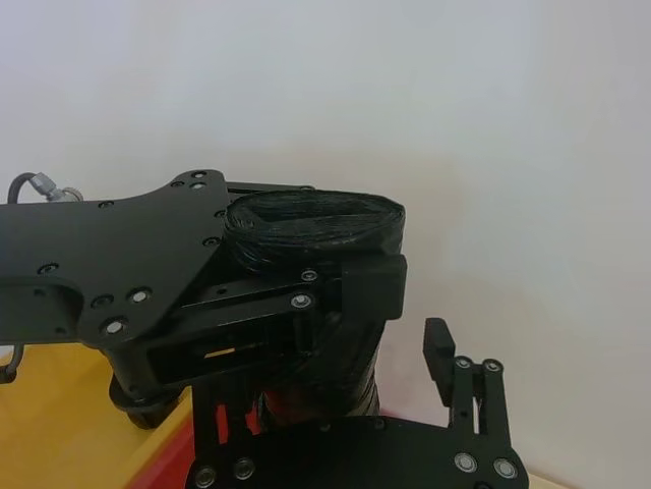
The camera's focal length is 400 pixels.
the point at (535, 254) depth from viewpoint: 20.2 centimetres
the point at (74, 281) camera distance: 9.4 centimetres
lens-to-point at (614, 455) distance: 23.2 centimetres
